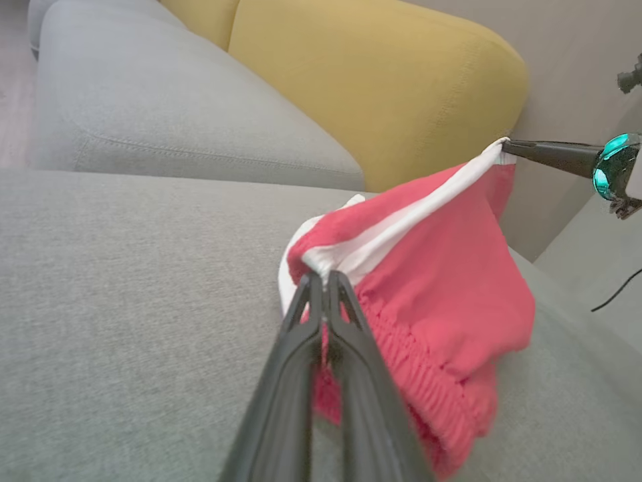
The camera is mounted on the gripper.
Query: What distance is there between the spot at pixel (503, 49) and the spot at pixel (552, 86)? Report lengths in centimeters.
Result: ~21.3 centimeters
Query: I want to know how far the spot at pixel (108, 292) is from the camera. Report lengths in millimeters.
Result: It's roughly 170 millimeters from the lens.
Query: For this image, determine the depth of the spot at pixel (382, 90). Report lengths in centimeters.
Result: I'd estimate 75.5 centimeters.
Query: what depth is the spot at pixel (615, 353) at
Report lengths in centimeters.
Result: Maybe 37.5 centimeters.
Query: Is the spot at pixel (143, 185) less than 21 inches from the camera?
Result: yes
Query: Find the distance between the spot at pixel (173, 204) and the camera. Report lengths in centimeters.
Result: Around 26.9 centimeters.
